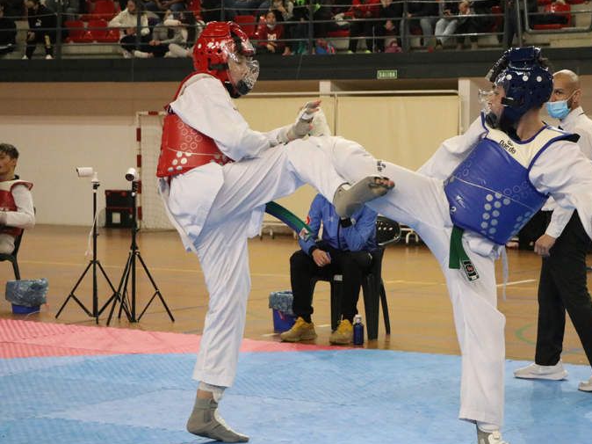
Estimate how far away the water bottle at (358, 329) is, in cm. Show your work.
Opposite edges: (359, 314), (358, 345)
Actual span: about 26.1 cm
Span in pixels = sqrt((359 - 358)^2 + (345 - 314)^2) = 31 px
Focal length: about 950 px
Depth = focal length * actual span / span in pixels = 950 * 26.1 / 31 = 799.8 cm
